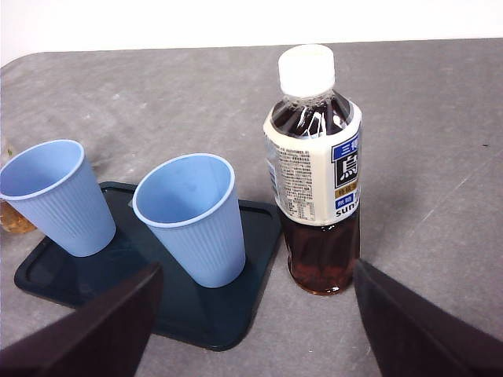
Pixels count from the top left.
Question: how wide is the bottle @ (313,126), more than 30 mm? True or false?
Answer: True.

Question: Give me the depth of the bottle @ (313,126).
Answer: Around 200 mm.

